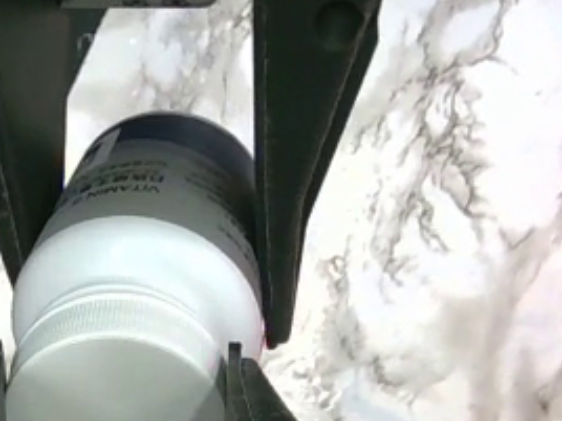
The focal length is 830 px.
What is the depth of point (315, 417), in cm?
40.8
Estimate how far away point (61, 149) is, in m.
0.203
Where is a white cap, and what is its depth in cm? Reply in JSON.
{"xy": [114, 403], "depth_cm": 13.8}
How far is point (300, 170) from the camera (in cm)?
15.4
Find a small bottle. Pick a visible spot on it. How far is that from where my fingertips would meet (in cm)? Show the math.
Where the fingertips would meet: at (125, 381), depth ≈ 14.9 cm
Small bottle: at (137, 290), depth ≈ 14.1 cm
Ahead = object depth − fingertip depth = 14.1 − 14.9 = -0.8 cm
Right of the fingertips ≈ 0.2 cm
Down from the fingertips ≈ -1.7 cm
Straight-line distance = √(ahead² + right² + down²) = √((-0.8)² + 0.2² + (-1.7)²) = 1.9 cm
